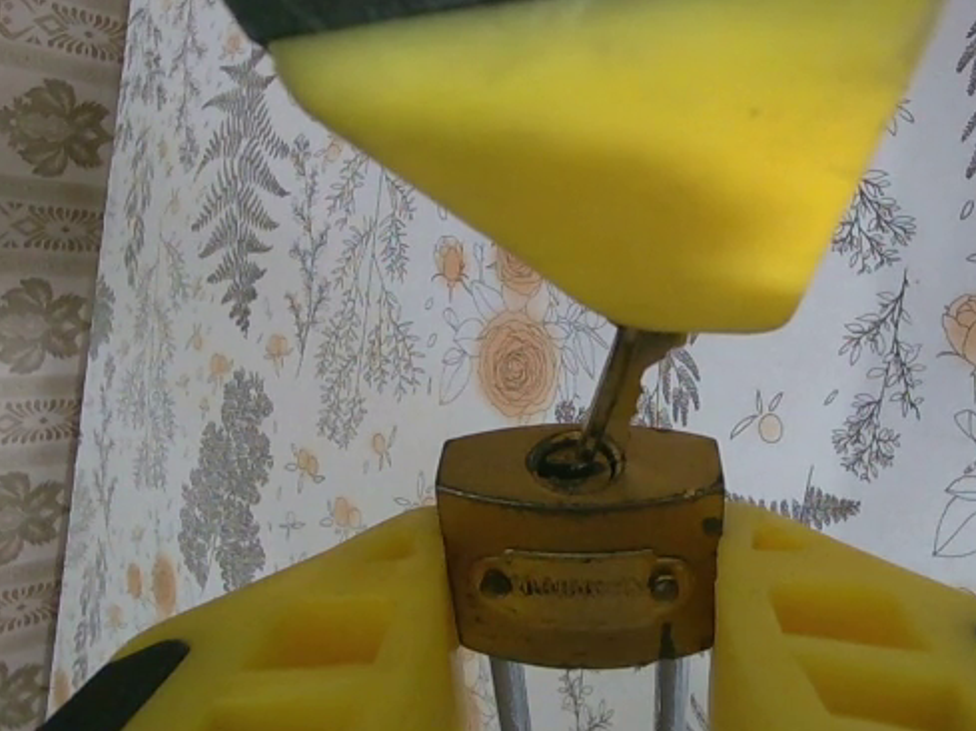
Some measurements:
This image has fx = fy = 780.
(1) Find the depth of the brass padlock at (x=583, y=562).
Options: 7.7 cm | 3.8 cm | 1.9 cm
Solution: 7.7 cm
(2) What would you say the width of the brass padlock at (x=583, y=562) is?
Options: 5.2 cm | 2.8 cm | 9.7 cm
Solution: 2.8 cm
